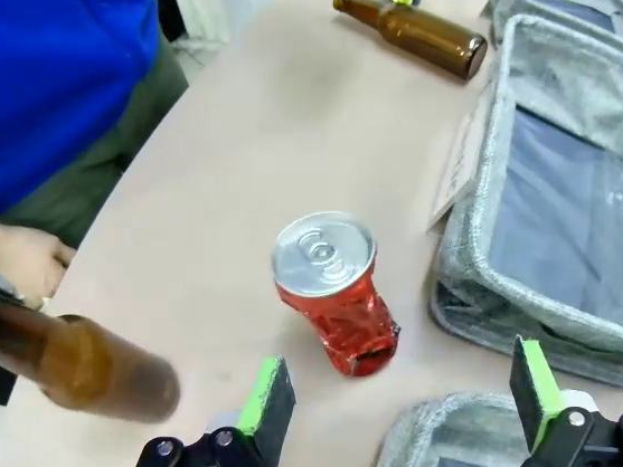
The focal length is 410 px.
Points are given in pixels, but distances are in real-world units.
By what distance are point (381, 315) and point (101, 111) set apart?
35.5cm

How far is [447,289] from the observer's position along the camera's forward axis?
0.266m

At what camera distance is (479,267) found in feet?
0.638

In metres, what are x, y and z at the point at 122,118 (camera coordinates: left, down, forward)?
(0.217, -0.133, 0.421)

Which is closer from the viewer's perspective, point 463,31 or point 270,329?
point 270,329

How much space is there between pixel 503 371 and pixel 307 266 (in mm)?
182

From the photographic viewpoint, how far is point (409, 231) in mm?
325

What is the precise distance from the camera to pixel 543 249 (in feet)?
0.974

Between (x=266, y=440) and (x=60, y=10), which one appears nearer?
(x=266, y=440)

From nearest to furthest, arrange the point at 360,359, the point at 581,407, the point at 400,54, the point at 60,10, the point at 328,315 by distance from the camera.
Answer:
the point at 581,407 → the point at 328,315 → the point at 360,359 → the point at 60,10 → the point at 400,54

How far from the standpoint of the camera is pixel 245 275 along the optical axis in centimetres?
32.1

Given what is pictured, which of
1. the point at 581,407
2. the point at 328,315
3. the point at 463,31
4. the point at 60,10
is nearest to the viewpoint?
the point at 581,407

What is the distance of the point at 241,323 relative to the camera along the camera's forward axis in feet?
0.989

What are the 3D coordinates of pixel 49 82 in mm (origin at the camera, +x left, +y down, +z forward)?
(245, -143, 306)

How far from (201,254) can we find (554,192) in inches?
12.48

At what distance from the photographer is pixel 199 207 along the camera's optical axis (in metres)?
0.356

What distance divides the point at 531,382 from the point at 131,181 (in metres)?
0.386

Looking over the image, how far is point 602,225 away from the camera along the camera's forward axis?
0.992ft

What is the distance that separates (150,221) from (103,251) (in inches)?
2.13

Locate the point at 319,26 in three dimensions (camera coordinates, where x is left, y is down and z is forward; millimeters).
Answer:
(-8, -265, 474)

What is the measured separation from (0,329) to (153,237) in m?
0.218

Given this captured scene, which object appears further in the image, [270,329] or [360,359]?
[270,329]

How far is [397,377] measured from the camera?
271mm
